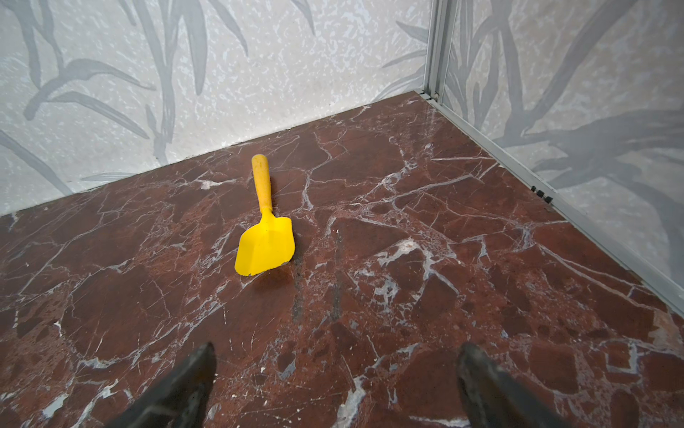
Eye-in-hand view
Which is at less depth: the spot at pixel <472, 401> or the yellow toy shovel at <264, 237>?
the spot at pixel <472, 401>
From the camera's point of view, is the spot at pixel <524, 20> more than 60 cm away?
nope
